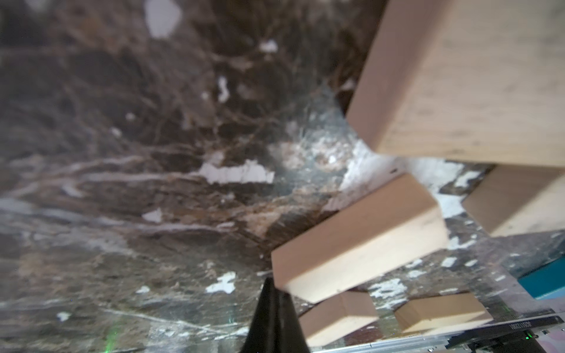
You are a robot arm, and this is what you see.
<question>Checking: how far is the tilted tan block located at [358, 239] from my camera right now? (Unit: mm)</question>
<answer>Depth: 65 millimeters.</answer>
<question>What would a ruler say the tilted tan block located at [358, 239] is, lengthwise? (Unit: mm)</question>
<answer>I make the tilted tan block located at [358, 239] about 60 millimeters.</answer>
